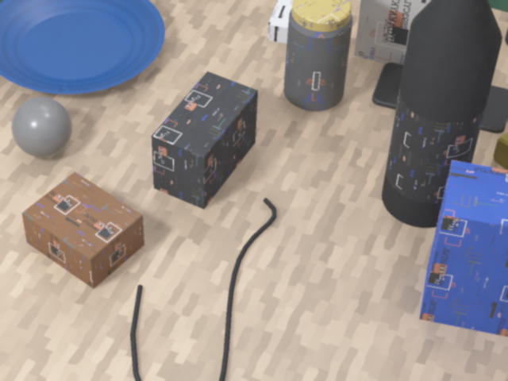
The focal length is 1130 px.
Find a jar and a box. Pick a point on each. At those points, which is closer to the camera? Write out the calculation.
Jar: pixel (317, 53), depth ≈ 126.8 cm
Box: pixel (83, 229), depth ≈ 113.7 cm
Depths: 113.7 < 126.8
Answer: box
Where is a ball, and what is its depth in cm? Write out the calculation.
Pixel: (41, 127)
Edge pixels: (11, 127), (71, 127)
Span in the image = 71 - 11 = 60 px
True span ≈ 6.5 cm
Distance from the camera = focal length × true span / span in the image = 1130 × 6.5 / 60 = 122.4 cm
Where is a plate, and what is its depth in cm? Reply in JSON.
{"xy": [77, 43], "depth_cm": 140.5}
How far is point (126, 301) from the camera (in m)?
1.138
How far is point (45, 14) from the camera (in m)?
1.438
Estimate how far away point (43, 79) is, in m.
1.349
